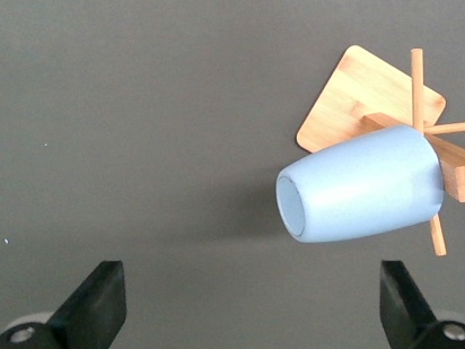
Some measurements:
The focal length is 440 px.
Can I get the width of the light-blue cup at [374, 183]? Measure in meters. about 0.067 meters
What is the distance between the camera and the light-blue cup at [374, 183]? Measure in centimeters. about 29.8 centimeters
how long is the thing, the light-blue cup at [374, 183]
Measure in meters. about 0.119 meters
